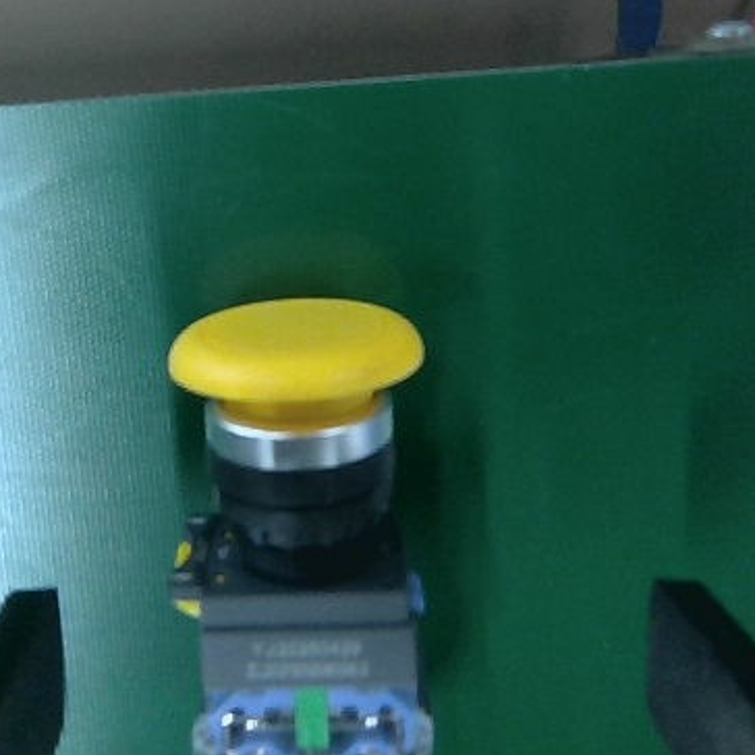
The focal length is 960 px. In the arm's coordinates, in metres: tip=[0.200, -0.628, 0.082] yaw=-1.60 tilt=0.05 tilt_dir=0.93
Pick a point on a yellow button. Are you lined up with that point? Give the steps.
Yellow button: pixel (303, 361)
Spot straight below the gripper: (349, 606)
Error right in the picture ~ -0.006 m
Error up in the picture ~ 0.043 m
Picture right, in the arm's axes = (cos(yaw), sin(yaw)) = (cos(-1.60), sin(-1.60)) = (-0.029, -1.000)
Picture up, in the arm's axes = (-sin(yaw), cos(yaw)) = (1.000, -0.029)
Move = error right * picture right + error up * picture up = -0.006 * (-0.029, -1.000) + 0.043 * (1.000, -0.029) = (0.043, 0.005) m
Goal = tip + move = (0.200, -0.628) + (0.043, 0.005) = (0.243, -0.623) m
Length of the move = sqrt(0.043**2 + 0.005**2) = 0.043 m
Lined up (within 0.02 m)? 0.043 >= 0.02, so no
